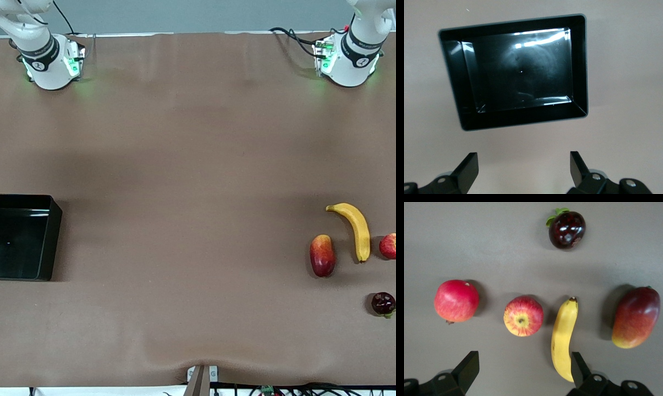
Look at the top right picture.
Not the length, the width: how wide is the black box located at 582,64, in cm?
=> Roughly 32.9 centimetres.
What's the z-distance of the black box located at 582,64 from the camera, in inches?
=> Roughly 15.1 inches.
